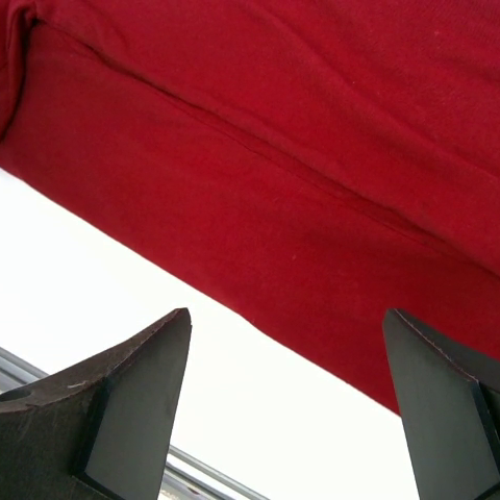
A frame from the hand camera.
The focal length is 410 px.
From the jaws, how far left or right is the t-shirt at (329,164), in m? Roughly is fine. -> Right by 0.02 meters.
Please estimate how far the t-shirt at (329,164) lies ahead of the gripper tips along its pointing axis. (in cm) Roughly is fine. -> 10 centimeters.
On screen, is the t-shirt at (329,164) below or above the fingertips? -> Above.
